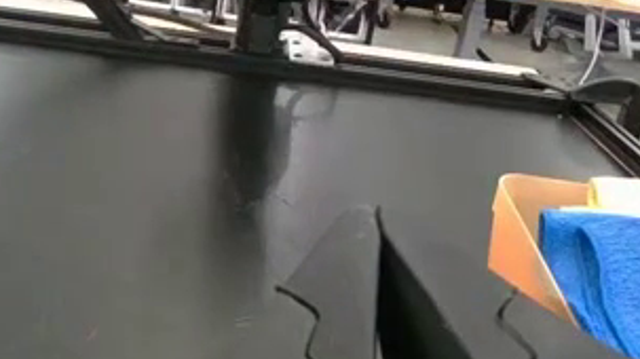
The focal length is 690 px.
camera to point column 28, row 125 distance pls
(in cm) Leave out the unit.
52.8
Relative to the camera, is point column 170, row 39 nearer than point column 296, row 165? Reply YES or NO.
NO
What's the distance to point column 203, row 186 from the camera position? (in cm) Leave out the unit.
49.0
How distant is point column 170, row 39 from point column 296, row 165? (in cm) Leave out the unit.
26.6
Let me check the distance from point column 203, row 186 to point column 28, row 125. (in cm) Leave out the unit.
15.7
